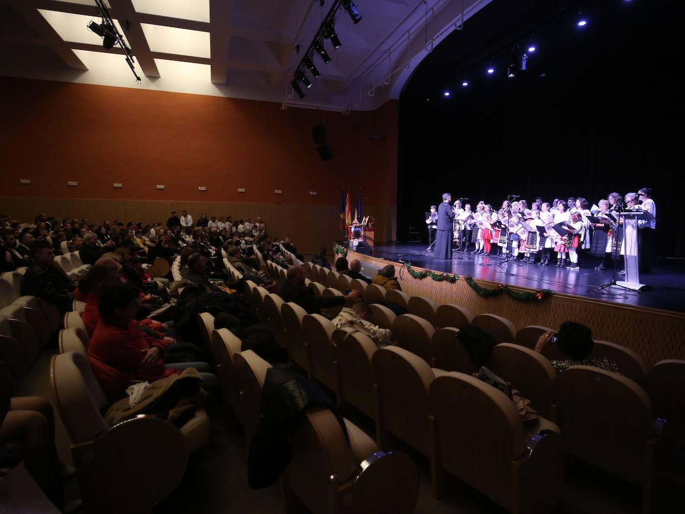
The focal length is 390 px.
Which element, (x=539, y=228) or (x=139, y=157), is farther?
(x=139, y=157)

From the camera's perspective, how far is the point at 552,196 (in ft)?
38.3

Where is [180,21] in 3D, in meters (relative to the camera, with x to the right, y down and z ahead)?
(-3.84, -5.59, 9.01)

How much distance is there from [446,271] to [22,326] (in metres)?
5.63

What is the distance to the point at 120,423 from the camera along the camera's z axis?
151 cm

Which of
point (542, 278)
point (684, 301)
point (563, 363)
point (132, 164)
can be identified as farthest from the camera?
point (132, 164)

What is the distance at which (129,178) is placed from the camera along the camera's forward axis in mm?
13246

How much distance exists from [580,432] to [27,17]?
1306 cm

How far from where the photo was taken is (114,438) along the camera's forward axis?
148cm

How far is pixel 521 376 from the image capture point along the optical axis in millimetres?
2279

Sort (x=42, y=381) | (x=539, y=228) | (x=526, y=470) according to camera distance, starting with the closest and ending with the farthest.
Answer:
(x=526, y=470)
(x=42, y=381)
(x=539, y=228)

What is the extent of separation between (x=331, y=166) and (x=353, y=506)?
14.9 metres

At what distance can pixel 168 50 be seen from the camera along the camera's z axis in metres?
11.6

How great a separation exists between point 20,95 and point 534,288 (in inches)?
613

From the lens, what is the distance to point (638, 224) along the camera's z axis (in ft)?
18.6

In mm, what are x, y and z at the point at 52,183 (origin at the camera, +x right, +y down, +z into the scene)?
(-9648, -2435, 12441)

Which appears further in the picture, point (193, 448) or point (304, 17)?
point (304, 17)

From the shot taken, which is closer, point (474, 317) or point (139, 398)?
point (139, 398)

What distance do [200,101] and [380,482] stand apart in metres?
15.0

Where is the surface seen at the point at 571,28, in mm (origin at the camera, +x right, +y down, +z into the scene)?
(4985, -4975, 8651)

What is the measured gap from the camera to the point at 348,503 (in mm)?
1300

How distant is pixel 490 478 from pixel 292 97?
14.8 m

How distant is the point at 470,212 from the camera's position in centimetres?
1084
